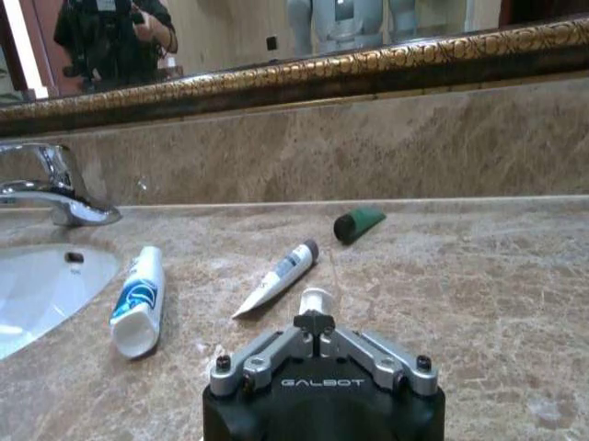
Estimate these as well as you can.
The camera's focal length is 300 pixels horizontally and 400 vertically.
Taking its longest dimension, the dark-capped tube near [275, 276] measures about 10.6 centimetres.
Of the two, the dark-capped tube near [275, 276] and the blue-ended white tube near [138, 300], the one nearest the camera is the blue-ended white tube.
